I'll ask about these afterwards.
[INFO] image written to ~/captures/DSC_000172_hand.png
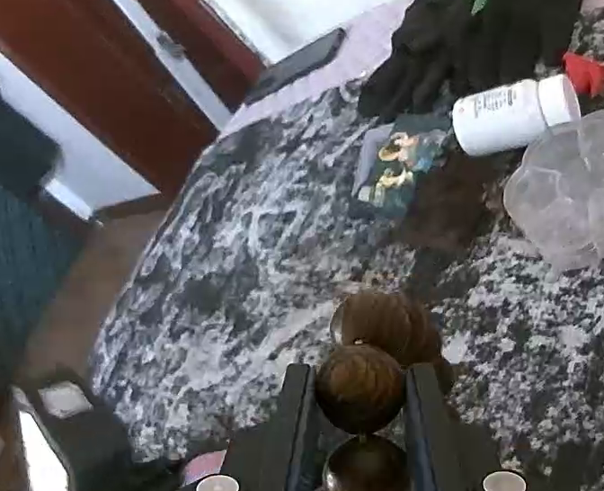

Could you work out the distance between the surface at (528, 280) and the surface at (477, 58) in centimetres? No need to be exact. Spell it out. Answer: twenty-one centimetres
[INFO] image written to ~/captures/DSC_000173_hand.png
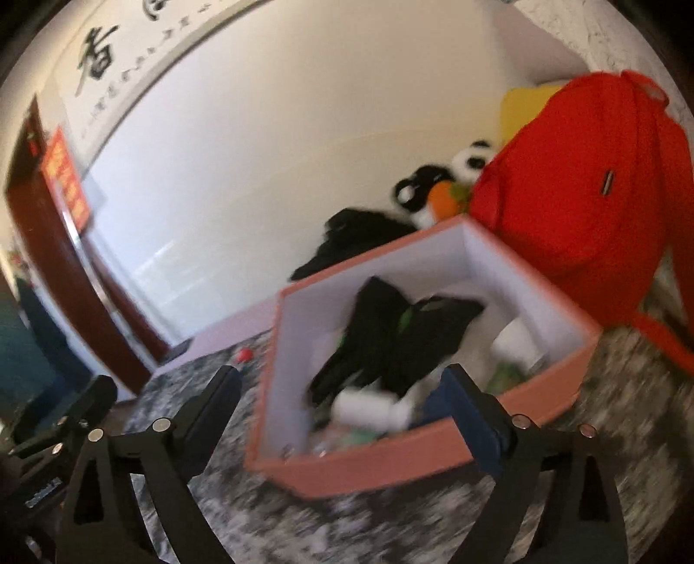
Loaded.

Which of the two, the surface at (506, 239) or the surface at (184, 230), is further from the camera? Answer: the surface at (184, 230)
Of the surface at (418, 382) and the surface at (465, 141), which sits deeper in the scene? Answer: the surface at (465, 141)
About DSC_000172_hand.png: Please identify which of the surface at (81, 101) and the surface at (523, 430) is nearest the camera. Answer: the surface at (523, 430)
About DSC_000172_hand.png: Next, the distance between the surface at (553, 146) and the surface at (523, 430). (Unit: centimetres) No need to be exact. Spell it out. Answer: seventeen centimetres
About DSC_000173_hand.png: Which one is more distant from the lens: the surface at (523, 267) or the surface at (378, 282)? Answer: the surface at (378, 282)
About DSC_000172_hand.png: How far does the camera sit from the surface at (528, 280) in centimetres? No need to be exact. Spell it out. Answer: thirty-three centimetres
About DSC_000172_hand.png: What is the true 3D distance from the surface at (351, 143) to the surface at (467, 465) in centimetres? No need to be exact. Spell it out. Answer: forty-eight centimetres
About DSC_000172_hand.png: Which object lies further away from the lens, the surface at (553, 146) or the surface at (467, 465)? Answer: the surface at (553, 146)
